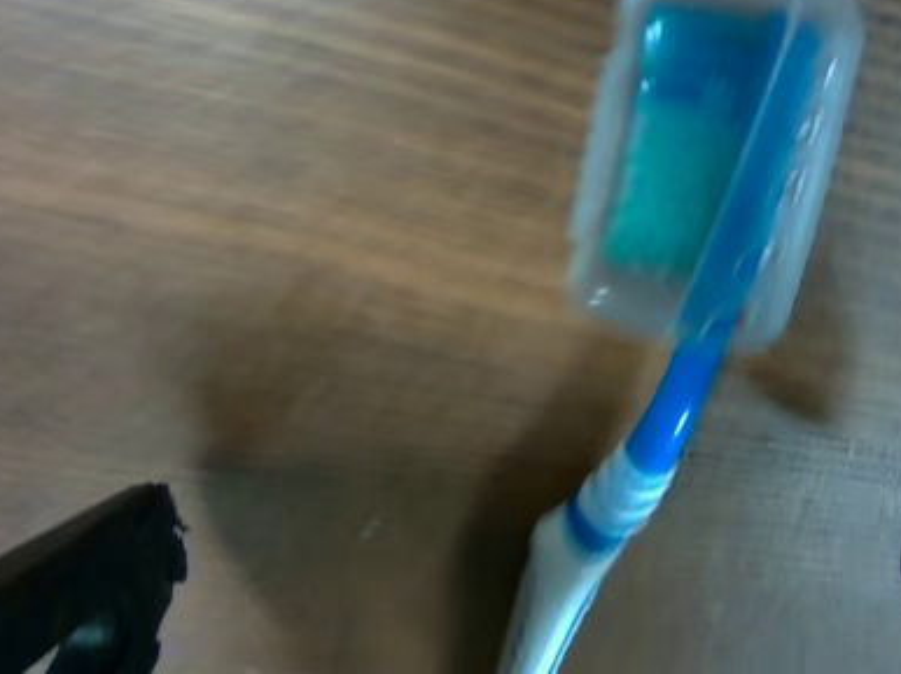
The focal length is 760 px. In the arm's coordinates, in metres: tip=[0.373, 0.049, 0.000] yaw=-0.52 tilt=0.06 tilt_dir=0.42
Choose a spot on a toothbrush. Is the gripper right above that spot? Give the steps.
Toothbrush: pixel (582, 532)
Spot straight below the gripper: (535, 459)
Error right in the picture ≈ 0.007 m
Error up in the picture ≈ -0.008 m
Picture right, in the arm's axes = (cos(yaw), sin(yaw)) = (cos(-0.52), sin(-0.52)) = (0.868, -0.497)
Picture up, in the arm's axes = (-sin(yaw), cos(yaw)) = (0.497, 0.868)
Move = error right · picture right + error up · picture up = 0.007 · (0.868, -0.497) + (-0.008) · (0.497, 0.868) = (0.002, -0.010) m
Target = tip + move = (0.373, 0.049) + (0.002, -0.010) = (0.375, 0.039) m
Distance to move = √(0.002² + (-0.010)²) = 0.010 m
Lined up (within 0.02 m)? 0.010 < 0.02, so yes
